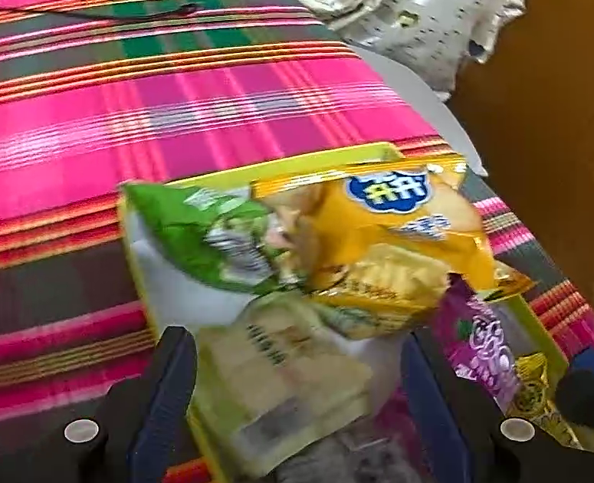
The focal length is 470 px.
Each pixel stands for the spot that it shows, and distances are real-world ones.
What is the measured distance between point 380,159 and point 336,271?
9.1 cm

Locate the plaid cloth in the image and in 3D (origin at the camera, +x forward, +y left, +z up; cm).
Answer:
(6, 163), at (23.7, 17.1, 4.4)

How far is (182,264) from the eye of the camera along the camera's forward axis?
0.664ft

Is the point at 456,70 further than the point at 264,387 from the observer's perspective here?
Yes

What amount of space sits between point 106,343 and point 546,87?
92.9 cm

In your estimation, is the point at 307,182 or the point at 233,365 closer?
the point at 233,365

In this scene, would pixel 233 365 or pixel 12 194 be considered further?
pixel 12 194

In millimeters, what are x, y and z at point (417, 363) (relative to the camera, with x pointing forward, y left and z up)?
(106, -28, -29)

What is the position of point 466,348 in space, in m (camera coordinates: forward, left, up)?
(0.159, -0.061, -0.039)

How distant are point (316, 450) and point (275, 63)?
0.990 feet

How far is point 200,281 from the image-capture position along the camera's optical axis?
209 millimetres

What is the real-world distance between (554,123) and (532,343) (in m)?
0.80

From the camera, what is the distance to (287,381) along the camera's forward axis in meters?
0.16

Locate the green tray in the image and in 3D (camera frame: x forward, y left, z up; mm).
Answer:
[137, 276], at (184, 65, -15)

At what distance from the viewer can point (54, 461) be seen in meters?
0.07

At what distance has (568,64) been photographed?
2.488 feet

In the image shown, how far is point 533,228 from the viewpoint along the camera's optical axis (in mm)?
958

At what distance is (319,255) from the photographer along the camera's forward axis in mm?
201

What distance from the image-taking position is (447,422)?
3.32 inches
